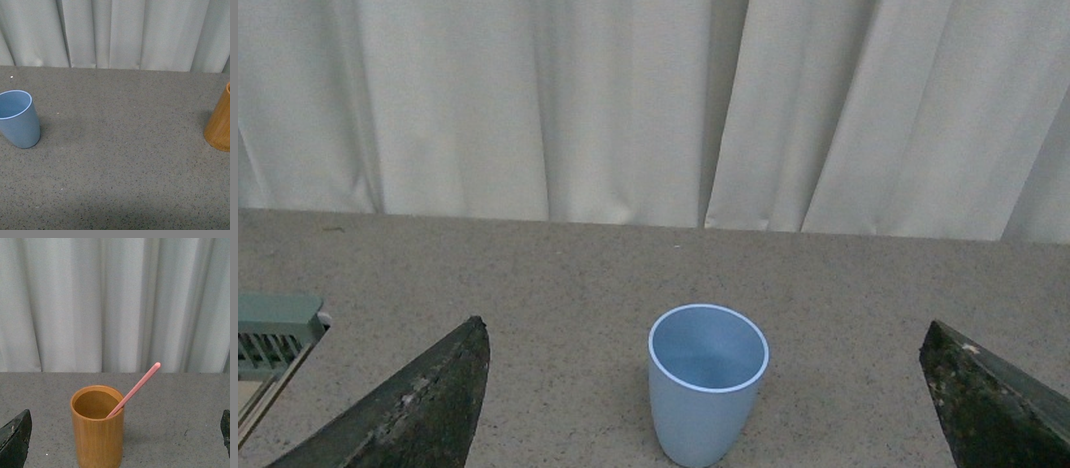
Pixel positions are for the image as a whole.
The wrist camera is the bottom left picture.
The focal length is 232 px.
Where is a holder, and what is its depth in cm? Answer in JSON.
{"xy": [98, 445], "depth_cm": 34.0}
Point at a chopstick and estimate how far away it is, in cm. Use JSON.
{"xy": [135, 390], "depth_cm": 30.3}
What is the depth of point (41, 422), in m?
0.485
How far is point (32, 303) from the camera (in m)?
0.578
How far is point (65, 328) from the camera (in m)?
0.593
